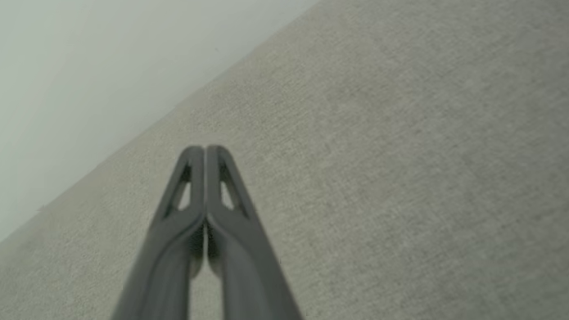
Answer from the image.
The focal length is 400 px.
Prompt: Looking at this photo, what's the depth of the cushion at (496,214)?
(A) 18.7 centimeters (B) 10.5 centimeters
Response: A

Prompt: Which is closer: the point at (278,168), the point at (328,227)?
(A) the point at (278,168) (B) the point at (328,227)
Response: B

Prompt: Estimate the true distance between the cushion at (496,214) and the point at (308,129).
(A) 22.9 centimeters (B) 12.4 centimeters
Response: B

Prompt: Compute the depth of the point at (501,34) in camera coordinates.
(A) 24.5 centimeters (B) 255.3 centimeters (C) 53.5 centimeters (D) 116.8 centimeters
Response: A

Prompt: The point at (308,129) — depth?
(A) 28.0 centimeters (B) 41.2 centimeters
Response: A

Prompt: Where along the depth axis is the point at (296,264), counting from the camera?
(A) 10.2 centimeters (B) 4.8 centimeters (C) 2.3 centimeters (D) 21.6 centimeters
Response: D

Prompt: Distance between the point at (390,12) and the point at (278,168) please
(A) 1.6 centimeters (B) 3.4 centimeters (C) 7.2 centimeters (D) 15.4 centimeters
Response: D

